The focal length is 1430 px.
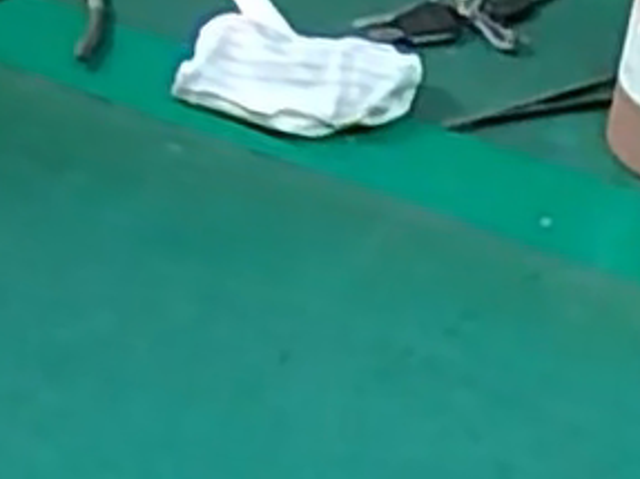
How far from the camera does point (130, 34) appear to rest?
33.07 inches

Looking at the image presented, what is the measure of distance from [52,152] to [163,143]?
0.197 ft

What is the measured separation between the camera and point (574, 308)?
67.9 centimetres

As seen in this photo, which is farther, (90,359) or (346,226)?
(346,226)

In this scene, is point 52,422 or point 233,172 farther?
point 233,172

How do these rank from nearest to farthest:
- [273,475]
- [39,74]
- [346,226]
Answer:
[273,475] < [346,226] < [39,74]

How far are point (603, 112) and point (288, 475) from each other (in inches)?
12.54

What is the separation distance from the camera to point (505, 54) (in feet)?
2.775

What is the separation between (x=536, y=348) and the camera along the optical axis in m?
0.657

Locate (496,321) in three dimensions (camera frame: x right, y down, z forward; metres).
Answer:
(0.082, 0.039, 0.669)

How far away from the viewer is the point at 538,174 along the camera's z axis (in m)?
0.763

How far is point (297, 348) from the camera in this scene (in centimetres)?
64.4

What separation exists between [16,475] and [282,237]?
0.639ft

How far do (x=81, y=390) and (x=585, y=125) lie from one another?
332 millimetres

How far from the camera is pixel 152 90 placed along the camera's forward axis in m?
0.794

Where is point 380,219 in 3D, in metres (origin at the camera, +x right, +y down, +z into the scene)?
(0.030, -0.010, 0.718)

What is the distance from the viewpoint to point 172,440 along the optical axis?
0.601 m

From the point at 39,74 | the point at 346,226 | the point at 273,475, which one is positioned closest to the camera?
the point at 273,475

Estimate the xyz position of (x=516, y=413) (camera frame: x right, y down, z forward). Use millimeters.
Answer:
(86, 76, 626)

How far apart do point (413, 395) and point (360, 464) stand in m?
0.048

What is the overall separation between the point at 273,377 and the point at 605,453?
0.482 ft

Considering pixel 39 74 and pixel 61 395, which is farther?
pixel 39 74

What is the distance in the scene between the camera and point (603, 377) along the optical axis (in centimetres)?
64.3
